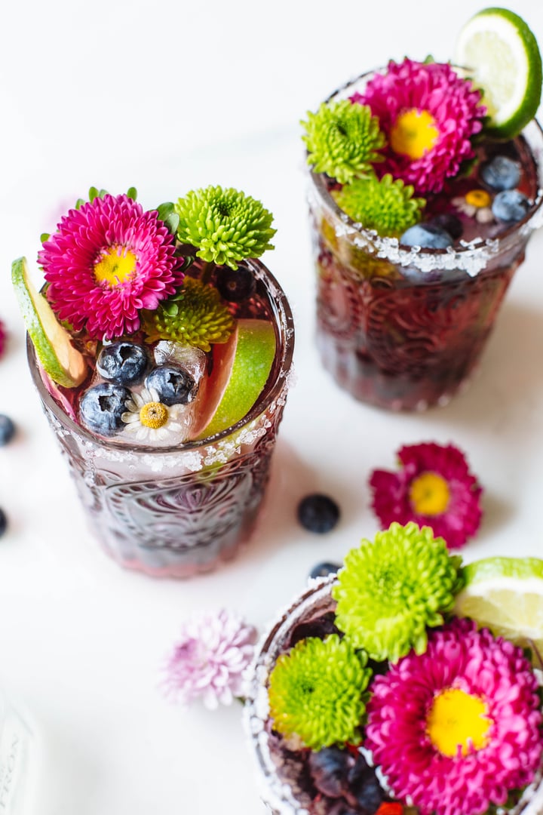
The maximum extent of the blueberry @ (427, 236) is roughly 1.7cm.
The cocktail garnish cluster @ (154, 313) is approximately 8.4cm in width.
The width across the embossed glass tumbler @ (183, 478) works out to 9.7cm.
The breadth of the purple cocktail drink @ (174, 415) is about 7.9cm.
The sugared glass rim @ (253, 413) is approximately 7.5cm in width.
